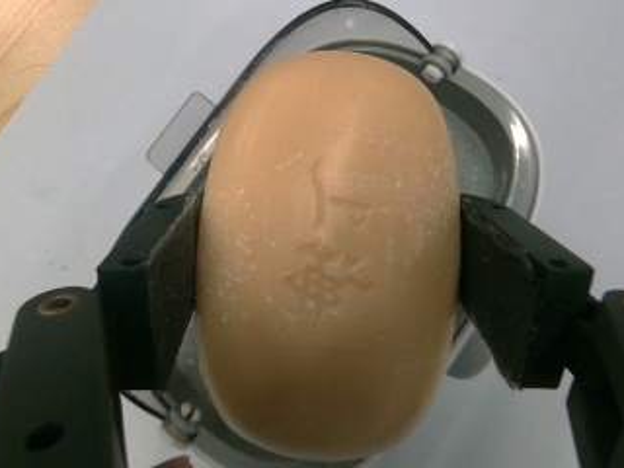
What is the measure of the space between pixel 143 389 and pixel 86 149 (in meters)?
0.126

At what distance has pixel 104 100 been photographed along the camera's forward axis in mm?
169

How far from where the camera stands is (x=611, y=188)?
16.4cm

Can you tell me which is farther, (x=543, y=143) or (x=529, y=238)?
(x=543, y=143)

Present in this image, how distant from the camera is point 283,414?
0.081 m

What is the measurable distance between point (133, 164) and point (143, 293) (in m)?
0.112

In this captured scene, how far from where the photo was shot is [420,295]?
83mm

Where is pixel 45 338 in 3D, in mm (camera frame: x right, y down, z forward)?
(-40, 16, 61)

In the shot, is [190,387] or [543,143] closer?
[190,387]

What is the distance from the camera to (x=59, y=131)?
6.60 inches

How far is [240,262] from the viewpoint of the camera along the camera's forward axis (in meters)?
0.079

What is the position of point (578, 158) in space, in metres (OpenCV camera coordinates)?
(0.102, -0.029, 0.165)

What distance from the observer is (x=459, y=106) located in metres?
0.115

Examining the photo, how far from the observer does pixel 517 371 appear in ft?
0.255

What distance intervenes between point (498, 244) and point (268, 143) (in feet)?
0.159

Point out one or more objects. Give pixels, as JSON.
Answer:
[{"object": "shiny metal soap dish", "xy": [509, 147]}]

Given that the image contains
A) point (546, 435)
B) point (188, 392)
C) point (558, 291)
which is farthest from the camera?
point (546, 435)

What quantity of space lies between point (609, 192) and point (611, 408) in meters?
0.128
